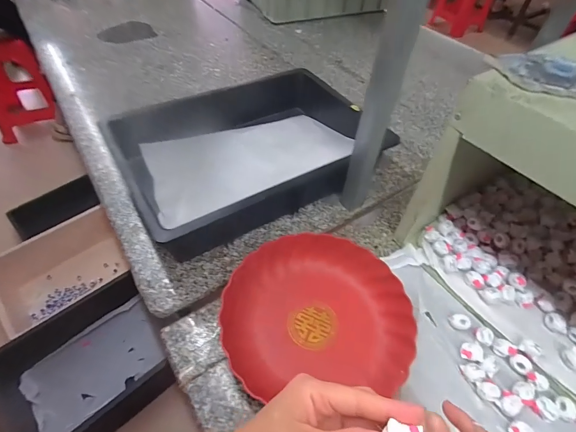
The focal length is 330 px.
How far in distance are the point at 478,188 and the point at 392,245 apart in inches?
7.55

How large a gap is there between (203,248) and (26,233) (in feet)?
4.10

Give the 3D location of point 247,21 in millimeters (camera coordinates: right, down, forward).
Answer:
(-144, -703, 1184)

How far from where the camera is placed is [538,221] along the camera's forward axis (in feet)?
1.75

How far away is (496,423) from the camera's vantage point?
1.290 ft

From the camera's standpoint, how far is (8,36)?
1.66 meters

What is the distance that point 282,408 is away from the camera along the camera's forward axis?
220mm

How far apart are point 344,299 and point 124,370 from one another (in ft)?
3.29

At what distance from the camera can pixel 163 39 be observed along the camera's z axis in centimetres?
103.7

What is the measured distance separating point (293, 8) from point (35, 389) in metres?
1.52

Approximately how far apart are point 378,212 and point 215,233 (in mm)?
299

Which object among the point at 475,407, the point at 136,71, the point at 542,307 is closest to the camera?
the point at 475,407

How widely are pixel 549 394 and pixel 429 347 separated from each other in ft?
0.50

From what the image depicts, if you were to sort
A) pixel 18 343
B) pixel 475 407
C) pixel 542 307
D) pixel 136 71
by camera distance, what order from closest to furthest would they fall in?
1. pixel 475 407
2. pixel 542 307
3. pixel 136 71
4. pixel 18 343

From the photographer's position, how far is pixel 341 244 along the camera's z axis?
19.48 inches

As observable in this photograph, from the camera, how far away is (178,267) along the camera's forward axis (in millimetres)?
501

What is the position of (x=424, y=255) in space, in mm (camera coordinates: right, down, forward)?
(218, 63, 525)

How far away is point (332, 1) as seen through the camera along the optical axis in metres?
1.18

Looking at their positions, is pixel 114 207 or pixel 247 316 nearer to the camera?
pixel 247 316

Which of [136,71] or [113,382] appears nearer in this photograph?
[136,71]

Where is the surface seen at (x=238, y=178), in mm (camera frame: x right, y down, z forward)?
(-91, -69, 611)

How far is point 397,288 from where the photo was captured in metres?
0.45

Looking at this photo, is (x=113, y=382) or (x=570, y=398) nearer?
(x=570, y=398)
